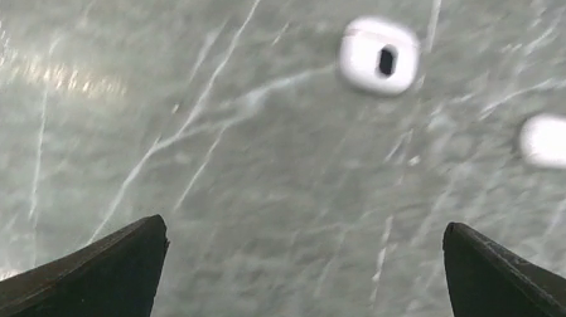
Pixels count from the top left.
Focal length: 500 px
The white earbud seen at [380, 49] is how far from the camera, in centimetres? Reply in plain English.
From the viewpoint of this photo, the white earbud seen at [380, 49] is 30.9 cm away.
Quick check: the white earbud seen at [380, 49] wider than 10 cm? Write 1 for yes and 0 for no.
0
